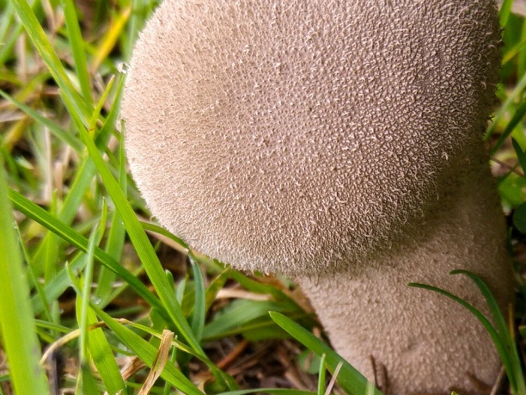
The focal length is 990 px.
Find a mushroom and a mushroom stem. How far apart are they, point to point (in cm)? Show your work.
Mushroom: at (334, 134), depth ≈ 14.7 cm
Mushroom stem: at (424, 317), depth ≈ 18.3 cm
Offset in the image plane ≈ 3.4 cm
Depth offset = 18.3 - 14.7 = 3.6 cm
Distance = sqrt(offset in the image plane^2 + depth offset^2) = sqrt(3.4^2 + 3.6^2) = 5.0 cm
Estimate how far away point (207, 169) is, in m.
0.152
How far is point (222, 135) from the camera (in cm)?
15.0
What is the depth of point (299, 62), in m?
0.149
